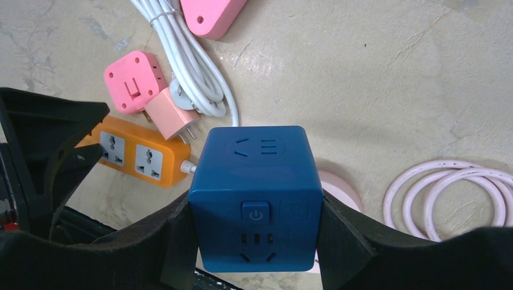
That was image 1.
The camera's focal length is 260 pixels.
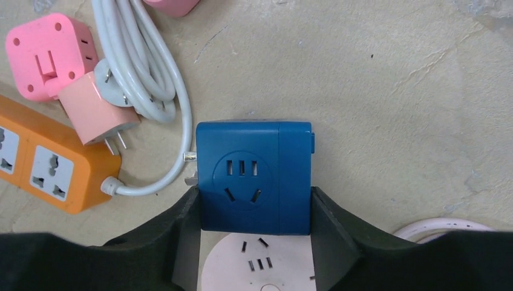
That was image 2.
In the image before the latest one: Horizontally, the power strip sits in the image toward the left.
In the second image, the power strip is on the left.
